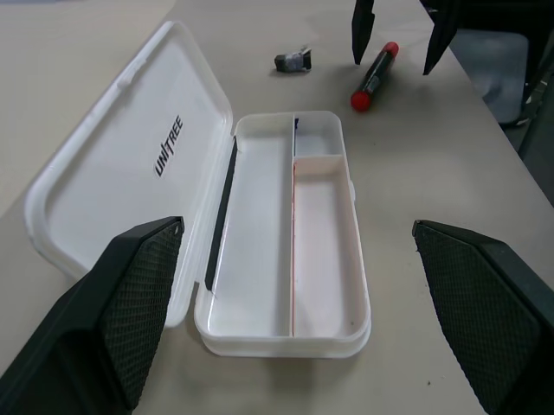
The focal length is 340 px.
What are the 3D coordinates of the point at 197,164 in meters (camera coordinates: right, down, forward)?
(-0.055, -0.031, 0.239)

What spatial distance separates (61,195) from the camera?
5.23 inches

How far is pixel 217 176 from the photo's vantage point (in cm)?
25.8

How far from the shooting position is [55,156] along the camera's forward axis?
131mm

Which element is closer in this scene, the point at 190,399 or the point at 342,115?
the point at 190,399

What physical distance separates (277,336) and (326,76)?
0.30 metres

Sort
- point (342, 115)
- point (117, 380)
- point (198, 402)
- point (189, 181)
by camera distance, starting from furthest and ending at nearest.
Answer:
point (342, 115), point (189, 181), point (198, 402), point (117, 380)

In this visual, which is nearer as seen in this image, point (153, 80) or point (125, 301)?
point (125, 301)

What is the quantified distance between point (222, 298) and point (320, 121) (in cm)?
18.6

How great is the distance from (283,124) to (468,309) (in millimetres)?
263

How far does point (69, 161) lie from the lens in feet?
0.44

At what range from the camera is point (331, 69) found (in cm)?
38.6

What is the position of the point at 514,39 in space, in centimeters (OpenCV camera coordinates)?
(60.4, -43.3, 85.2)

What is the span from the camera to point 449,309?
0.08 m

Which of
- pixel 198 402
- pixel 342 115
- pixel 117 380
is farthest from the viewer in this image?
pixel 342 115

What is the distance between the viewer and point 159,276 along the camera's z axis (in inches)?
3.27

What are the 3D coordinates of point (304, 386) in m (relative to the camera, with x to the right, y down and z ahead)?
(0.014, 0.085, 0.164)

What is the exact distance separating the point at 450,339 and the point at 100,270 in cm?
8.0

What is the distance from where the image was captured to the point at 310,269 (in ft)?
0.69

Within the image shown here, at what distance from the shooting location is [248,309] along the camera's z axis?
195 mm

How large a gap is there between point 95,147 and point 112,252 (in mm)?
100

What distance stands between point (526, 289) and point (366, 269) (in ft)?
0.48

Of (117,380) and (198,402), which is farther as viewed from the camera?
(198,402)
